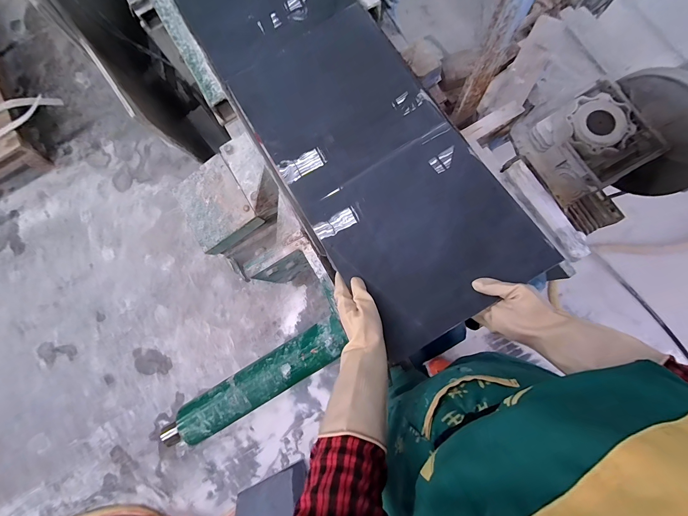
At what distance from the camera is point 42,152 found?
4.621 feet

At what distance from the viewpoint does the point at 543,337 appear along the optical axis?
1.292 feet

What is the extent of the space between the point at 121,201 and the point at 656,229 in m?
2.381

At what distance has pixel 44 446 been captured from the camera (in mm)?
1220

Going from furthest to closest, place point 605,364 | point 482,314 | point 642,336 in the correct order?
1. point 642,336
2. point 482,314
3. point 605,364

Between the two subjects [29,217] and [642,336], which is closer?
[642,336]

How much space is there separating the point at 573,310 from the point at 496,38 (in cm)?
118.2

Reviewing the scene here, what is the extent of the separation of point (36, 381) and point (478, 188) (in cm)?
186.6

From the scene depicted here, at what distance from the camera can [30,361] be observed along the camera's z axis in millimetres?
1294

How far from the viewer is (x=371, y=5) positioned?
0.578 meters

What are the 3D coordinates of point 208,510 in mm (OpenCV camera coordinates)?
(-526, 982, 1151)

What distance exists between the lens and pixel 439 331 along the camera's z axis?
1.461 ft

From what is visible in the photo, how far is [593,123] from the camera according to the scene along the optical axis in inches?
17.00

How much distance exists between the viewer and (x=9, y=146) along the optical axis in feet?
3.959

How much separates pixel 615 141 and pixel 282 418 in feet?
4.263

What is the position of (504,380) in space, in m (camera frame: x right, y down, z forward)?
(0.195, 0.149, 0.360)

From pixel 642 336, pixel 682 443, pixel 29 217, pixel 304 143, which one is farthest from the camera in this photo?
pixel 29 217

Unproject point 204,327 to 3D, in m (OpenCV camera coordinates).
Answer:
(-0.607, 0.304, 1.290)

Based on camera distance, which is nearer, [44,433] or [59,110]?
[44,433]

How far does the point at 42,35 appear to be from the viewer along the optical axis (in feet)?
4.937

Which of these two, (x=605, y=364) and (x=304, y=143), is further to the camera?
(x=304, y=143)

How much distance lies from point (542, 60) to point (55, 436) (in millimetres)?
2113

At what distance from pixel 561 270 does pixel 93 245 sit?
1.757 metres
